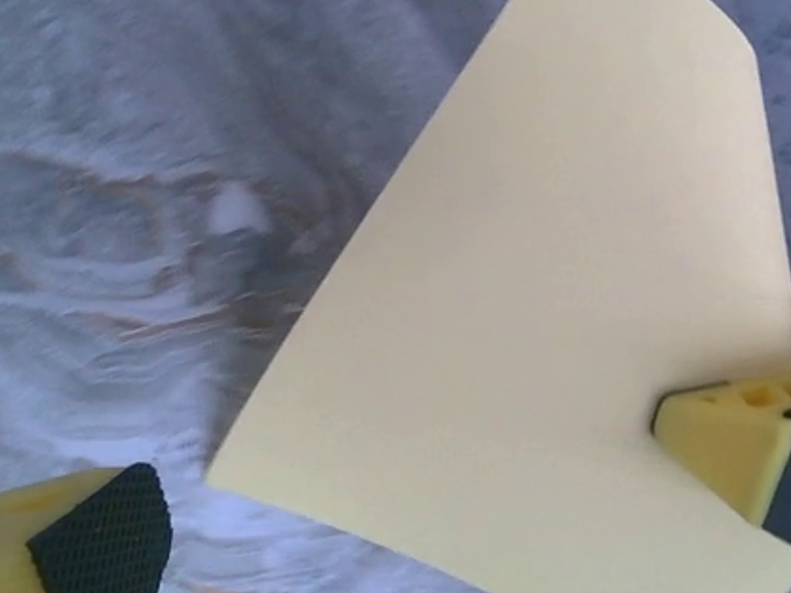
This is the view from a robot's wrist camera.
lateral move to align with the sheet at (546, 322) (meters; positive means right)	0.011
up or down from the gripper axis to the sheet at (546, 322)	down
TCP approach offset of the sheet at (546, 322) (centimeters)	11.1
